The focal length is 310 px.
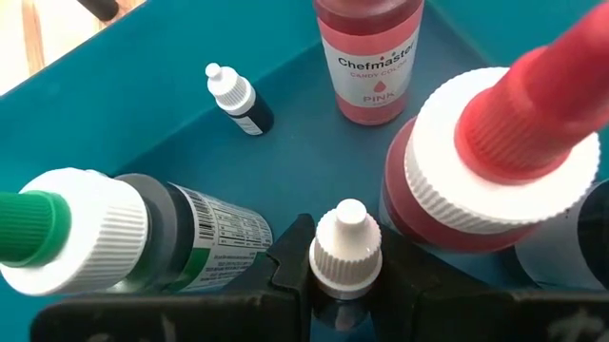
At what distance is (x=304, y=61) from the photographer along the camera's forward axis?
17.6cm

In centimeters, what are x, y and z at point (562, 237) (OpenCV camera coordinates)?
(6.8, 1.7, 8.1)

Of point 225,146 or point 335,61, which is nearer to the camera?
point 335,61

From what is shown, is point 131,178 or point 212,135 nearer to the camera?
point 131,178

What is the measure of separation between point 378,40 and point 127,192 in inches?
3.21

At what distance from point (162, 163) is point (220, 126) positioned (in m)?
0.04

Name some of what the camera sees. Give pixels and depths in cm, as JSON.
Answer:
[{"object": "pink bottle", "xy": [369, 57], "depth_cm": 10.1}, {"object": "green-topped bottle", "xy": [115, 237], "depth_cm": 6.4}, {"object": "red-topped bottle", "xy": [495, 162], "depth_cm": 4.4}, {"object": "small white-capped bottle", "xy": [347, 249], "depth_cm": 6.7}, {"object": "tiny dropper", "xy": [238, 100], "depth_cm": 13.7}]

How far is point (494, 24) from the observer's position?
0.453 ft

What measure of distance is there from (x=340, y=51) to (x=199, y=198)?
6.7 cm

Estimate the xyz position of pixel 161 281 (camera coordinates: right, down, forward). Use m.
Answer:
(-0.037, 0.028, 0.079)

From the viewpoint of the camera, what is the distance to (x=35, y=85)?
12.5 centimetres

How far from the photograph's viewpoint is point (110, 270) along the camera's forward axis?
0.07 m

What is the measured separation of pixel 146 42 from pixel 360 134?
0.10 m

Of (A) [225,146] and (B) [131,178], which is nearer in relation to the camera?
(B) [131,178]

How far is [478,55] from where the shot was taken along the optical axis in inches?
6.04

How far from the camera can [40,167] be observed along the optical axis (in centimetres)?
15.2

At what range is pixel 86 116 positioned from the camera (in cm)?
14.4

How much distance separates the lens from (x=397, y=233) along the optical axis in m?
0.09
